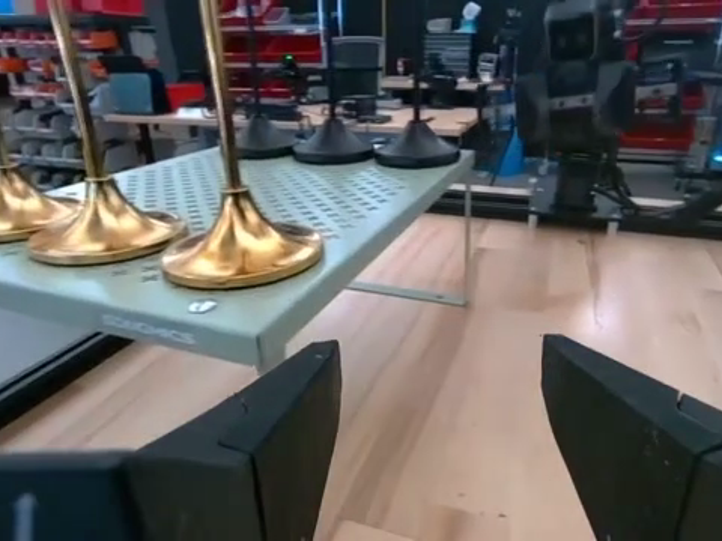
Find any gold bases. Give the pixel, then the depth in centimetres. (241, 247), 19.5 cm
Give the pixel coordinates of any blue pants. I can't spot any blue pants.
